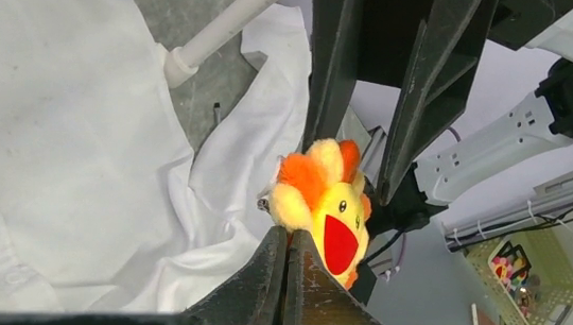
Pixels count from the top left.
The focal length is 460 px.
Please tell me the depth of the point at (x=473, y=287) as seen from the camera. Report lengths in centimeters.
About 97.9 centimeters from the camera.
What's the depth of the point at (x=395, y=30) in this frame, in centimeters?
Maybe 20.2 centimeters.
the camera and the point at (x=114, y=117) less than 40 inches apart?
yes
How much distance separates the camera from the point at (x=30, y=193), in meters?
It's about 0.379 meters away.
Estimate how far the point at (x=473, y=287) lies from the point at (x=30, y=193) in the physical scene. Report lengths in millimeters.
Around 900 millimeters.
